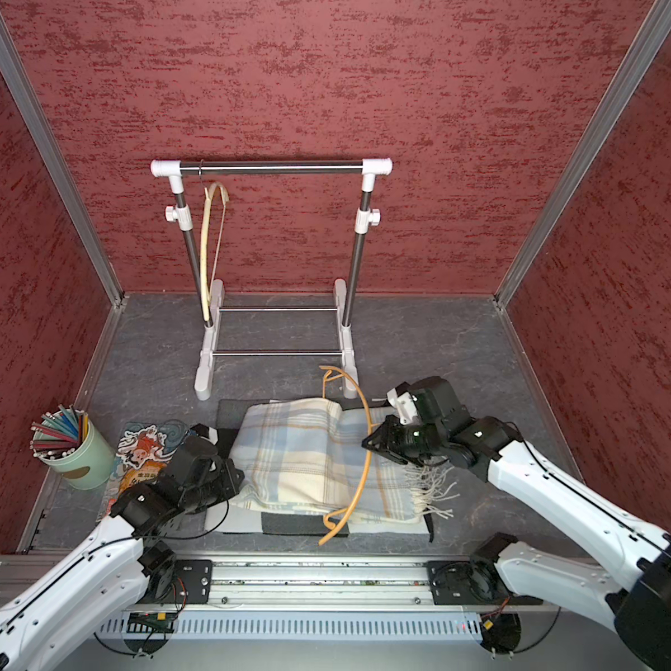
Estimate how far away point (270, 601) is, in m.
0.74
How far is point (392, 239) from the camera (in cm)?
111.9
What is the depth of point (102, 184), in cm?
98.3
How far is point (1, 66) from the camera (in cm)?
76.9
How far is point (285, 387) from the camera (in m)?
1.03
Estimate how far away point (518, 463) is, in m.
0.53
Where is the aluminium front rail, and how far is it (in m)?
(245, 585), 0.768 m
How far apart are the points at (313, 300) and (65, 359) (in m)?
0.69
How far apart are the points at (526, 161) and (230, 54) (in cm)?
70.0
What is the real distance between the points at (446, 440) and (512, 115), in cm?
71.5
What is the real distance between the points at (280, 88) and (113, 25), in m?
0.32
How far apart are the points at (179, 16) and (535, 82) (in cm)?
70.0
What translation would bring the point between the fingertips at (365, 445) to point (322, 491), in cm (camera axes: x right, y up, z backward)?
-8.6, -8.3, 1.5
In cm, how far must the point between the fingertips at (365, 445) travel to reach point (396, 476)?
12.6
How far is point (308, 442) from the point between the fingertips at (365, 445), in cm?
13.2
